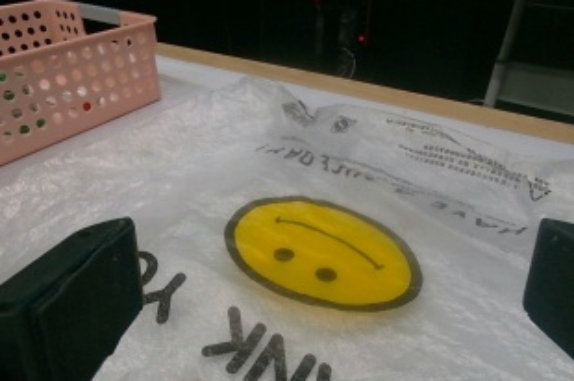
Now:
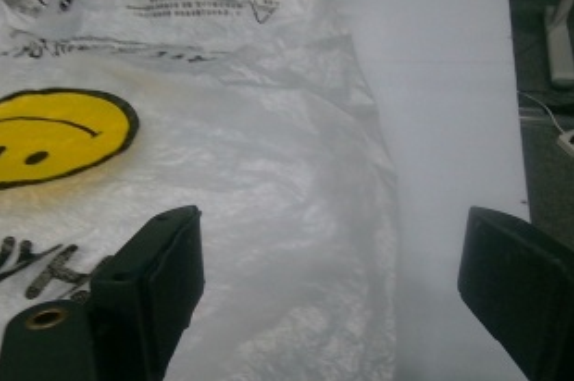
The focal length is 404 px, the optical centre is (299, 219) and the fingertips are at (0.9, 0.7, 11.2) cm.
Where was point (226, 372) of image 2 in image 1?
out of view
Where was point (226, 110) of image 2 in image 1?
[514, 285]
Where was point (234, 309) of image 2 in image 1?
out of view
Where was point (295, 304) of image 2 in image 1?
out of view
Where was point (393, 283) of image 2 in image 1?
out of view
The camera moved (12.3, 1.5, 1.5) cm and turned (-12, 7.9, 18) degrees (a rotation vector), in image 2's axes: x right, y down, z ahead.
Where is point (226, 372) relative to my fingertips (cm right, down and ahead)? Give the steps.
Same point in image 1: out of view, so can't triangulate
Depth: about 12.9 cm
Right of the camera = (x - centre x) * depth / focal length = (226 - 299) * 12.9 / 404 = -2.3 cm
Down from the camera = (y - centre y) * depth / focal length = (372 - 219) * 12.9 / 404 = 4.9 cm
From the fingertips = (right, down, depth) - fingertips = (-2.3, 4.9, 12.9) - (0.9, 0.7, 11.2) = (-3.2, 4.2, 1.7) cm
Is that point where the fingertips would close? no
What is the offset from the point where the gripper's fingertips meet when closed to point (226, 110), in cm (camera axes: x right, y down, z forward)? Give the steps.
Same point in image 1: (514, 285)
Lens distortion: small
Without the rotation = (514, 285) rotated by (12, -7.9, -18) degrees = (445, 142)
Parallax in x = 445 - 226 = 219 px
Pixels from centre = 445 - 299 = 146 px
Depth = (focal length * move right - pixels from centre * move ahead) / parallax = (404 * 12.3 - 146 * 1.5) / 219 = (4969.2 - 219) / 219 = 4750.2 / 219 = 21.7 cm
Right of the camera = (x - centre x) * depth / focal length = (226 - 299) * 21.7 / 404 = -3.9 cm
Down from the camera = (y - centre y) * depth / focal length = (110 - 219) * 21.7 / 404 = -5.9 cm
From the fingertips = (right, down, depth) - fingertips = (-3.9, -5.9, 21.7) - (0.9, 0.7, 11.2) = (-4.8, -6.6, 10.5) cm
Is that point where the fingertips would close? no
